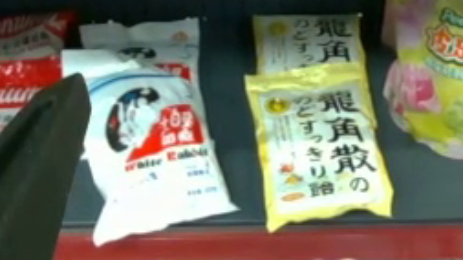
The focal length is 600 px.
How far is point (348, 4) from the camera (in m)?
0.737
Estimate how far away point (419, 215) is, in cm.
60.0
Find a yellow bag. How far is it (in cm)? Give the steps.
Location: (323, 163)
Edges: (260, 155), (376, 137)
Size in pixels = √((376 - 260)² + (155 - 137)²) = 117 px
Real size ≈ 12.2 cm
Depth = focal length × real size / size in pixels = 600 × 12.2 / 117 = 62.6 cm
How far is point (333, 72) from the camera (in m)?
0.678
